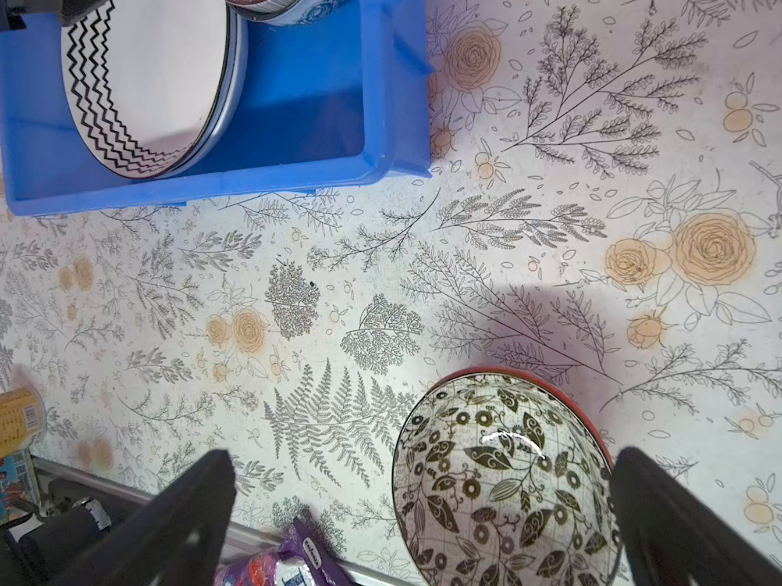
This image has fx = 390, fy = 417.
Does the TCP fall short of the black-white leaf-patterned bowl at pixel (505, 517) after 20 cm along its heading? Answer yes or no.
No.
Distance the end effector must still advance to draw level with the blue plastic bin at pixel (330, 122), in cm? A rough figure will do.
26 cm.
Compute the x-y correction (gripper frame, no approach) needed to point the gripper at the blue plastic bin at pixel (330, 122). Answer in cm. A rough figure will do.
Left 7 cm / up 3 cm.
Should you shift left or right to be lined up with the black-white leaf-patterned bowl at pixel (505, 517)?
Right.
